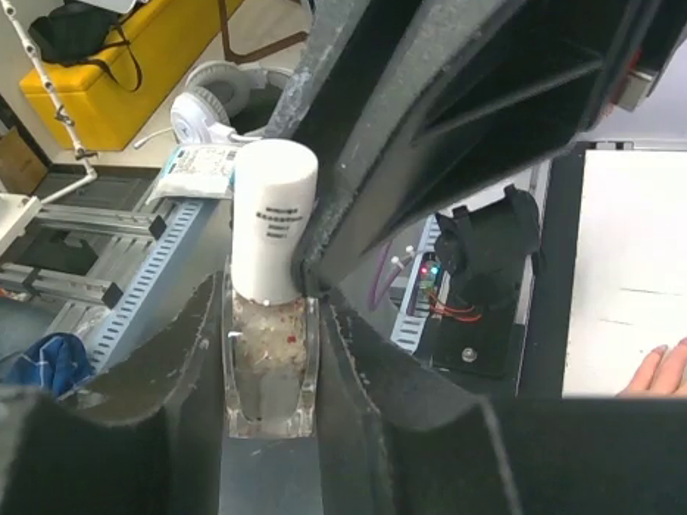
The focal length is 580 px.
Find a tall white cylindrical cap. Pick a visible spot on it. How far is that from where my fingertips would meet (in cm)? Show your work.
Where the fingertips would meet: at (273, 290), depth ≈ 14.9 cm
Tall white cylindrical cap: at (274, 169), depth ≈ 10.5 cm
Ahead = object depth − fingertip depth = 10.5 − 14.9 = -4.4 cm
Right of the fingertips ≈ 0.1 cm
Down from the fingertips ≈ -2.7 cm
Straight-line distance = √(ahead² + right² + down²) = √((-4.4)² + 0.1² + (-2.7)²) = 5.2 cm
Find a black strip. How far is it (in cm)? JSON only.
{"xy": [549, 317], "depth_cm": 57.0}
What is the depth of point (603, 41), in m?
0.108
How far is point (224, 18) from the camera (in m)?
2.902
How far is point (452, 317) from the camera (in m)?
0.595
